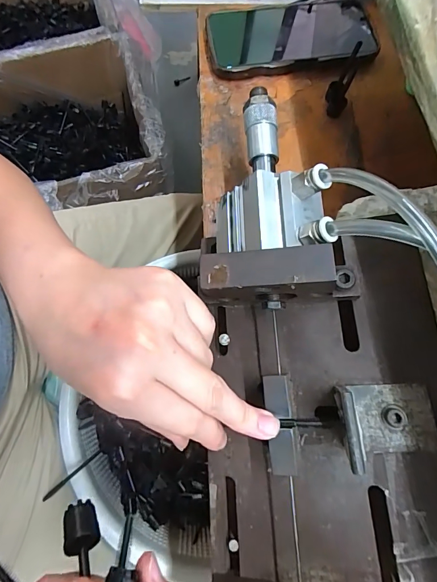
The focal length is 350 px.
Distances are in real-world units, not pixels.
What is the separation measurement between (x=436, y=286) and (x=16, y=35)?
100.7 centimetres

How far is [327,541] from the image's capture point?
0.738 feet

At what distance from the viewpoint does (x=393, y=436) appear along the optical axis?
22.0 centimetres

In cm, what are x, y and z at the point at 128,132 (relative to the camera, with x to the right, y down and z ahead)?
(-23.0, -40.4, 82.4)

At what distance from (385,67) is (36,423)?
0.54m

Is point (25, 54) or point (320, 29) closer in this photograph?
point (320, 29)

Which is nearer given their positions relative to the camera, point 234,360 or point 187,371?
point 187,371

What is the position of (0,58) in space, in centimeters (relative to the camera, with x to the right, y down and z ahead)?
(-42.7, -45.3, 59.7)

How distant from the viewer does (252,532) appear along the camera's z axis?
0.23m

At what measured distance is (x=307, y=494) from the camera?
0.757 ft

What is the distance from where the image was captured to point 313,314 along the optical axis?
0.801ft

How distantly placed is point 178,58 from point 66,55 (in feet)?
2.12

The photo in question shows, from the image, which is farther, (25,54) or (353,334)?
(25,54)

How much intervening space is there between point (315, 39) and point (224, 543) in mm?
544

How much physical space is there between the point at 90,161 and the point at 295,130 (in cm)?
55.1

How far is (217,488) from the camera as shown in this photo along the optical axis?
0.795ft

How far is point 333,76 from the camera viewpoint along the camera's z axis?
324mm

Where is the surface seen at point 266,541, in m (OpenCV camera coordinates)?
(0.026, 0.142, 0.232)

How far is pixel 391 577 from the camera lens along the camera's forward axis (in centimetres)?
21.7

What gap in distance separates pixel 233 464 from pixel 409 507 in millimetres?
98

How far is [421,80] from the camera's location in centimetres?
18.0

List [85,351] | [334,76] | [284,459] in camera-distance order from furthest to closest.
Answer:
[334,76]
[284,459]
[85,351]

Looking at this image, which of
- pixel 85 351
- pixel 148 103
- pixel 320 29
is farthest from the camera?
pixel 148 103
